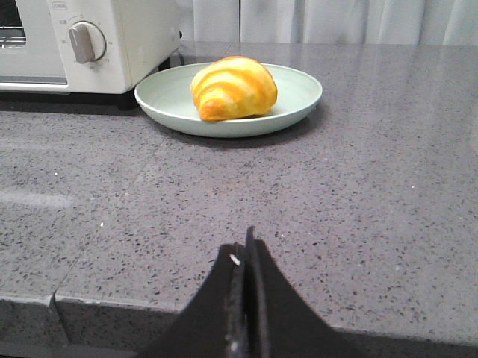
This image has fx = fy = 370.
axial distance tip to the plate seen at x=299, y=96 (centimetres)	31
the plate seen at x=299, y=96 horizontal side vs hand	right
